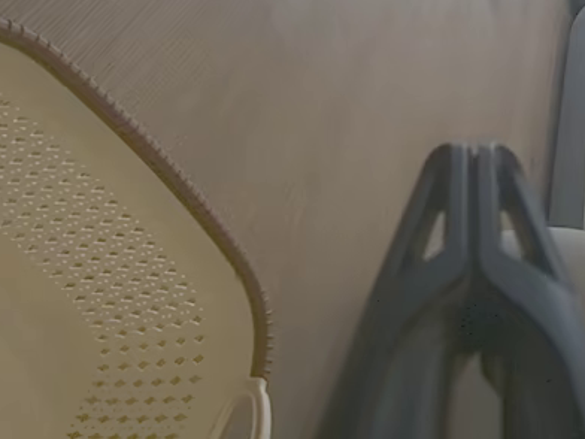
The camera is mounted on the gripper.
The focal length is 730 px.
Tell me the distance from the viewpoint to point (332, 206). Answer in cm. 87 cm
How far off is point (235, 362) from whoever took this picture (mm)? 532 mm
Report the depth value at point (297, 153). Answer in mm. 830 mm
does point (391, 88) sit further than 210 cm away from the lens no
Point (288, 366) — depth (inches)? 31 in
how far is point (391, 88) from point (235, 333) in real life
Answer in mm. 559 mm
